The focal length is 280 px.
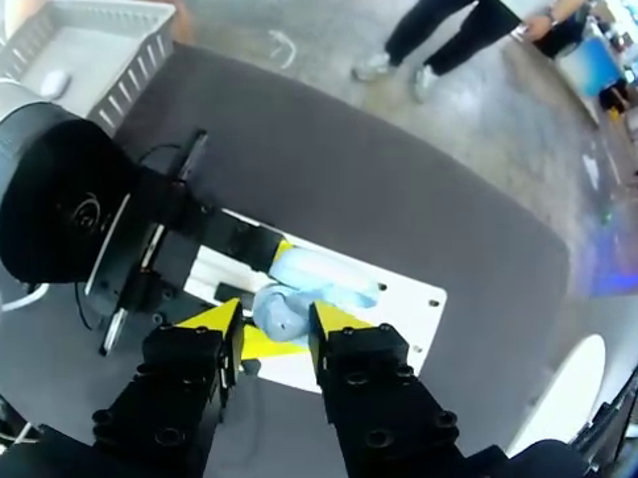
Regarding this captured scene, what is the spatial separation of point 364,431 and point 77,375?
378 millimetres

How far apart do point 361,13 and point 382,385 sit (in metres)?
1.719

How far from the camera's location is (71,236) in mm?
79

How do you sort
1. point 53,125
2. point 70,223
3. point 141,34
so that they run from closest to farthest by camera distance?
point 53,125, point 70,223, point 141,34

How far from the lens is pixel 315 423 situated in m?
0.284

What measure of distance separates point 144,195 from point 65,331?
0.949ft

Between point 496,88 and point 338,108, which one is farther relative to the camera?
point 496,88

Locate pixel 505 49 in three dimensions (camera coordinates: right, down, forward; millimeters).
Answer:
(1500, -1354, 1402)

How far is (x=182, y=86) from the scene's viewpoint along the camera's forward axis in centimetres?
27.9

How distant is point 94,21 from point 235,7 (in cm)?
117.9

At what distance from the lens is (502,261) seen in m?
0.356

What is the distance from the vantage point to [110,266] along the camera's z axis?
102 mm

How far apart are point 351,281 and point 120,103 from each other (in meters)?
0.317

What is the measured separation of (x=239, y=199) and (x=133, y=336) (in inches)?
7.87

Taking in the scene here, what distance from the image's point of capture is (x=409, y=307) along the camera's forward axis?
0.312 meters

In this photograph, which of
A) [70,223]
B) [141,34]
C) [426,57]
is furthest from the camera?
[426,57]

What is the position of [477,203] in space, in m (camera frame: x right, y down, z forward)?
(0.230, -0.044, 0.354)

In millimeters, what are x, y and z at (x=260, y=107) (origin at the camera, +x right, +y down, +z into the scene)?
(-68, -155, 299)

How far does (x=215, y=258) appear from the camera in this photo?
27.2 cm

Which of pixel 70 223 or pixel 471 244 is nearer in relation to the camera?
pixel 70 223

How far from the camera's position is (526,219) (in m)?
0.375

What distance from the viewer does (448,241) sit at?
0.337 metres

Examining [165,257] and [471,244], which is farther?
[471,244]
